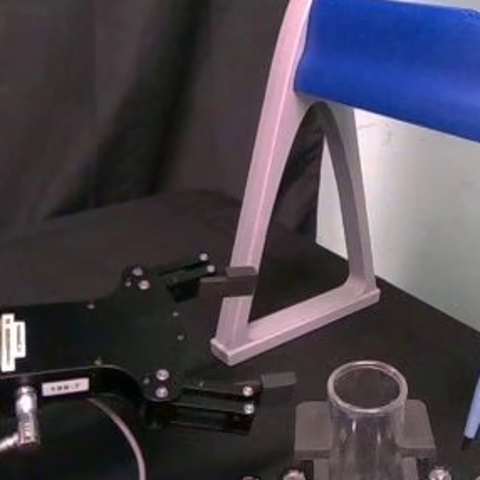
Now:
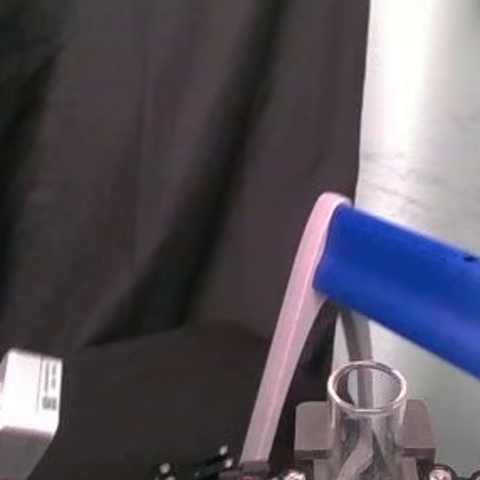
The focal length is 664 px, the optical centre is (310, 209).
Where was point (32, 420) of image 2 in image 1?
out of view
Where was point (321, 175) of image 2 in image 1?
hidden
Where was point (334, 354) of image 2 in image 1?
[318, 229]
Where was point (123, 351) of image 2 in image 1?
[91, 219]
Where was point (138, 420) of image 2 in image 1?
[111, 278]
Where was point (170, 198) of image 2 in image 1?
[130, 50]
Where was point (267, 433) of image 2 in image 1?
[252, 261]
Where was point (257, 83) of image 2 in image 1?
out of view
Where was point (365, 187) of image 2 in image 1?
hidden
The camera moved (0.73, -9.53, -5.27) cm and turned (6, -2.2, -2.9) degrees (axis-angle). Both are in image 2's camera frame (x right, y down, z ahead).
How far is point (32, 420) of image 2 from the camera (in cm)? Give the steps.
Match in image 1: out of view, so can't triangulate
Estimated depth ~ 27.1 cm
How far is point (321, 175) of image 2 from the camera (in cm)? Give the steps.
Match in image 1: hidden, so can't triangulate
Estimated depth ~ 92.9 cm
